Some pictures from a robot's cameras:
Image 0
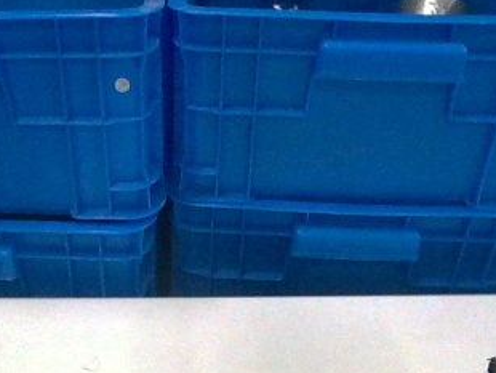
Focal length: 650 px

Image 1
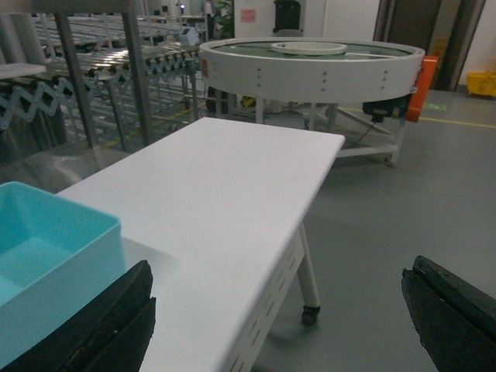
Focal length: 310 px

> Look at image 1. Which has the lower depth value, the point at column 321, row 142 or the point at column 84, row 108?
point at column 321, row 142
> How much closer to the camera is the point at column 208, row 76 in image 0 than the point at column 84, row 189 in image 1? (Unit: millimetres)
177
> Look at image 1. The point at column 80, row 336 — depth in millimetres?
69
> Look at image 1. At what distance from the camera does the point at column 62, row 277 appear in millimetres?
318
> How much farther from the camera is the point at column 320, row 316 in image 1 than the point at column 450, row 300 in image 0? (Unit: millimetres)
731
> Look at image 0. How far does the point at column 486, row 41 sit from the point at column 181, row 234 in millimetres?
275
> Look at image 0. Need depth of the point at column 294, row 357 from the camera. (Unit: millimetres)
453
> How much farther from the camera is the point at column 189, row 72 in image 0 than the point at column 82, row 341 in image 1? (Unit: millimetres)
410
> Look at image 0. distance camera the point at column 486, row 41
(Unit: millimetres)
475
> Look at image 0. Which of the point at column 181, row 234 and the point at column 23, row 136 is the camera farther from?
point at column 181, row 234
